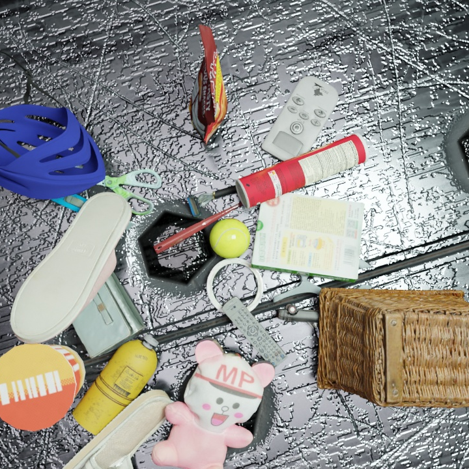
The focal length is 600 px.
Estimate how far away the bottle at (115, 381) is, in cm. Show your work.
Edges: (147, 341), (85, 428)
Physical span across the view ~ 16.9 cm
Apparent span = sqrt((147 - 85)**2 + (428 - 341)**2) = 107 px
Depth = focal length * physical span / apparent span = 600 * 16.9 / 107 = 94.8 cm
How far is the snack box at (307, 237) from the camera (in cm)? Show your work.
Edges: (256, 227), (361, 243)
Physical span across the view ~ 17.1 cm
Apparent span = sqrt((361 - 256)**2 + (243 - 227)**2) = 106 px
Depth = focal length * physical span / apparent span = 600 * 17.1 / 106 = 96.8 cm
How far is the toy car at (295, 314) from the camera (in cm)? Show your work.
Edges: (276, 312), (319, 314)
Physical span across the view ~ 6.9 cm
Apparent span = sqrt((319 - 276)**2 + (314 - 312)**2) = 43 px
Depth = focal length * physical span / apparent span = 600 * 6.9 / 43 = 96.3 cm
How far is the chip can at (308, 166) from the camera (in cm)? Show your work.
Edges: (238, 196), (364, 147)
Physical span across the view ~ 21.7 cm
Apparent span = sqrt((364 - 238)**2 + (196 - 147)**2) = 135 px
Depth = focal length * physical span / apparent span = 600 * 21.7 / 135 = 96.4 cm
